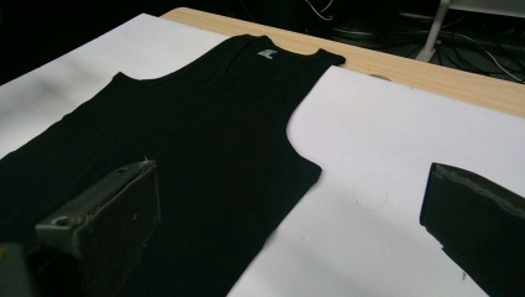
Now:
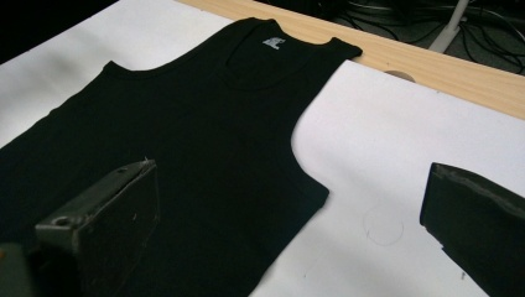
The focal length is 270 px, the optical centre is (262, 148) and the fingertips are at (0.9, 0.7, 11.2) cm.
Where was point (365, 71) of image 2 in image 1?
[348, 74]
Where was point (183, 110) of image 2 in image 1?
[188, 111]
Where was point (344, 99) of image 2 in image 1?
[331, 96]
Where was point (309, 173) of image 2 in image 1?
[303, 155]
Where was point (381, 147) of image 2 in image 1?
[366, 133]
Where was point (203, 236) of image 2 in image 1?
[210, 212]
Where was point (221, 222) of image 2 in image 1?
[225, 199]
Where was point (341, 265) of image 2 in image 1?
[335, 228]
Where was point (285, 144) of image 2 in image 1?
[281, 134]
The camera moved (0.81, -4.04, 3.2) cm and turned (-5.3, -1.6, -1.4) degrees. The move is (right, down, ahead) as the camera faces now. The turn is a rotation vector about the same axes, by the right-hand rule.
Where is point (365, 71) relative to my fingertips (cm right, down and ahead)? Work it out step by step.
In image 1: (348, 74)
Lens distortion: small
With the camera's turn undone = (348, 74) rotated by (5.3, 1.6, 1.4) degrees = (361, 48)
Disparity in y = 48 - 71 = -23 px
Pixels from centre = 48 - 148 = -100 px
Depth = (focal length * move down - pixels from centre * move ahead) / disparity = (270 * (-4.04) - (-100) * 3.2) / (-23) = (-1090.8 - (-320)) / (-23) = -770.8 / (-23) = 33.5 cm
Right of the camera ~ 12.9 cm
Down from the camera ~ -9.7 cm
Offset = (right, down, depth) - fingertips = (12.9, -9.7, 33.5) - (0.9, 0.7, 11.2) = (12.0, -10.4, 22.3) cm
Is that point where the fingertips would close? no
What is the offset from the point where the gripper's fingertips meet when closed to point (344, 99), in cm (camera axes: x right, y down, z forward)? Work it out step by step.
In image 1: (331, 96)
Lens distortion: small
With the camera's turn undone = (331, 96) rotated by (5.3, 1.6, 1.4) degrees = (342, 71)
Disparity in y = 71 - 99 = -28 px
Pixels from centre = 71 - 148 = -77 px
Depth = (focal length * move down - pixels from centre * move ahead) / disparity = (270 * (-4.04) - (-77) * 3.2) / (-28) = (-1090.8 - (-246.4)) / (-28) = -844.4 / (-28) = 30.2 cm
Right of the camera = (x - centre x) * depth / focal length = (344 - 262) * 30.2 / 270 = 9.2 cm
Down from the camera = (y - centre y) * depth / focal length = (99 - 148) * 30.2 / 270 = -5.5 cm
Offset = (right, down, depth) - fingertips = (9.2, -5.5, 30.2) - (0.9, 0.7, 11.2) = (8.3, -6.2, 19.0) cm
Is that point where the fingertips would close? no
